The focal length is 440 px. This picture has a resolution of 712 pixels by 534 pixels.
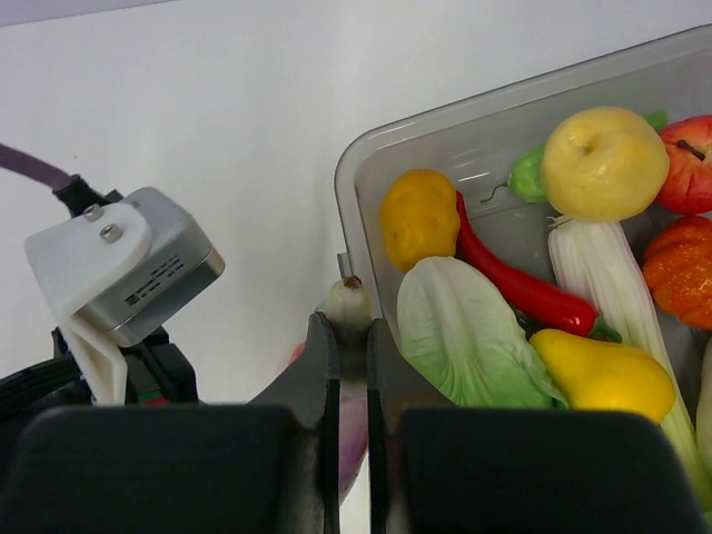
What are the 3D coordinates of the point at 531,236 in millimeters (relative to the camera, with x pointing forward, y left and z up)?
(372, -146, 30)

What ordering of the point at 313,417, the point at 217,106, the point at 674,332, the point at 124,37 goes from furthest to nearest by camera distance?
the point at 124,37 > the point at 217,106 > the point at 674,332 > the point at 313,417

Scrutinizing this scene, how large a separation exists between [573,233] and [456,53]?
0.698ft

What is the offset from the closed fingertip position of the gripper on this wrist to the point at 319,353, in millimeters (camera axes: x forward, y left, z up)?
(-40, 8, -1)

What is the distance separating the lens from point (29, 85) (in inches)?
21.15

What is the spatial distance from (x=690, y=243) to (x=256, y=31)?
0.452m

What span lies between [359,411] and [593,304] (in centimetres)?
25.1

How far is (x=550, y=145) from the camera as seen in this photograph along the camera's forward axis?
28.1 cm

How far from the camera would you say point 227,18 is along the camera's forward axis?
0.483 m

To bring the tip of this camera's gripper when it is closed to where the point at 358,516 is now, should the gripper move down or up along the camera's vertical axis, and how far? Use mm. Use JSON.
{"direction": "down", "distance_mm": 197}

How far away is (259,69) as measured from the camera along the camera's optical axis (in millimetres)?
464

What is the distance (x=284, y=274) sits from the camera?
1.401 feet

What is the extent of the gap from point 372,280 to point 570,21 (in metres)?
0.309

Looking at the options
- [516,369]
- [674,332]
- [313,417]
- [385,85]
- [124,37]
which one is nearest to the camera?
[313,417]

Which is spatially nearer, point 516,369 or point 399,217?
point 516,369

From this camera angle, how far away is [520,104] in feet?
1.023

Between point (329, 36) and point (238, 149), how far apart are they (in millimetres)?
151

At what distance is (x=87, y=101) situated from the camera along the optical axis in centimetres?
51.3

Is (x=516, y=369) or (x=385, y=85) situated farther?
(x=385, y=85)

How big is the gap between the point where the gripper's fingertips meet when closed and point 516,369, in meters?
0.173

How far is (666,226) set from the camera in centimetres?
31.6

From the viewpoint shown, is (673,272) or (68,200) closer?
(68,200)

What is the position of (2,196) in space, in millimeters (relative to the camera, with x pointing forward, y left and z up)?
(523, 434, 92)

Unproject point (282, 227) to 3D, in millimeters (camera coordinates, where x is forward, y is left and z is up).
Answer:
(434, 78, 44)

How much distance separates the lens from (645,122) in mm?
266

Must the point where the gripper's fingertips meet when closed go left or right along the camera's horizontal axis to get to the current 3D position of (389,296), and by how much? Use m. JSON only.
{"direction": "right", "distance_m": 0.024}

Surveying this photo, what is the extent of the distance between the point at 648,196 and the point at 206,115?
1.381ft
